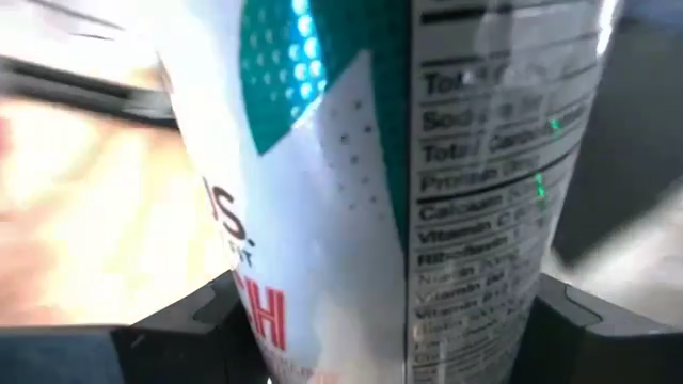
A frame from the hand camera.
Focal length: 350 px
[request] From this vantage point, how far off is pixel (221, 107) (millimetres)? Tell me briefly.
[reply] Somewhere near 46 mm.
[request] How far from the camera would you say pixel (551, 100) is (millimetres)? Tell me briefly.
[reply] It's about 46 mm away.
[request] Of pixel (616, 310) and pixel (51, 53), which sits deeper in the scene? Tell me briefly.
[reply] I think pixel (51, 53).
[request] Give the depth of pixel (474, 331) relative to the camera. Answer in millimetres. Tell me briefly.
[reply] I'd say 61 mm.
[request] Give the 3D distance separating pixel (145, 180) and pixel (51, 53). Answer in millimetres. Tell me briefly.
[reply] Roughly 337 mm in a straight line.
[request] Camera-to-pixel (194, 186) range (millimetres)? Tell me briefly.
[reply] I'd estimate 517 mm.
